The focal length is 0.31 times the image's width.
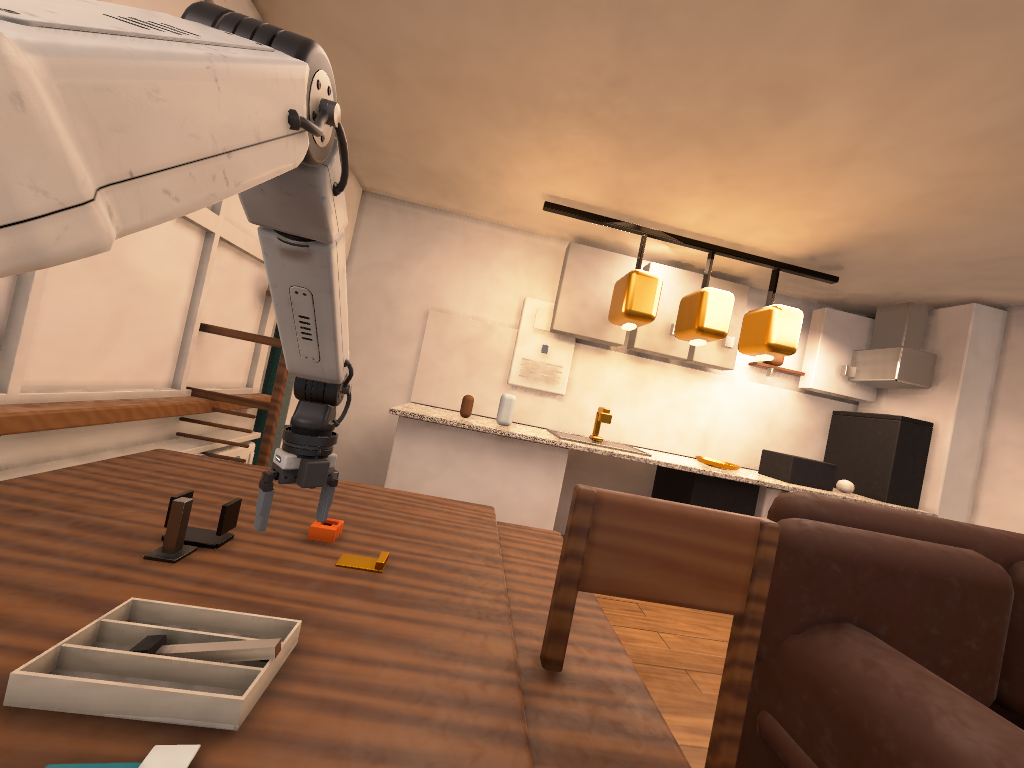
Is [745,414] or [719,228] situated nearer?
[719,228]

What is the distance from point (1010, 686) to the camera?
3.370ft

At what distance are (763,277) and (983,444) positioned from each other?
208.5 cm

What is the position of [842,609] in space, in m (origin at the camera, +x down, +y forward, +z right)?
(0.566, 0.919, 0.829)

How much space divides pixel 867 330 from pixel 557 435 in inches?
125.57

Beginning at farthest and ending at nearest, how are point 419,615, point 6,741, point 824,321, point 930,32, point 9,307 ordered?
1. point 824,321
2. point 930,32
3. point 9,307
4. point 419,615
5. point 6,741

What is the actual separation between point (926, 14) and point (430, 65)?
1.847m

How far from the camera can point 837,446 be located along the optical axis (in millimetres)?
3409

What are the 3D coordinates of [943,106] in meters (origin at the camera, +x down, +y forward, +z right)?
(-1.100, 1.452, 1.711)

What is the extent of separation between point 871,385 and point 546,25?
3.994 meters

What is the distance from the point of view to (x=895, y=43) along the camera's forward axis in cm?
127.2

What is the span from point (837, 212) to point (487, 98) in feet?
7.081

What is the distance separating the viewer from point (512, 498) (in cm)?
264.7

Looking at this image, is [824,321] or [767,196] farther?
[824,321]

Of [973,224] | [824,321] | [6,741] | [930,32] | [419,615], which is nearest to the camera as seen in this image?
[6,741]

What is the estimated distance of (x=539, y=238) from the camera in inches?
131.19

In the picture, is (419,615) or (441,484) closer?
(419,615)

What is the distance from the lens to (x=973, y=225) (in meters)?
2.082

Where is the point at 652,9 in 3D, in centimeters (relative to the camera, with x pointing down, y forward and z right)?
(-135.1, 132.1, 50.7)

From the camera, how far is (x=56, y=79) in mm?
100

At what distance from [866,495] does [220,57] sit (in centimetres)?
440.8

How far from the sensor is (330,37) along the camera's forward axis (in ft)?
5.626

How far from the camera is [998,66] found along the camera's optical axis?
50.27 inches
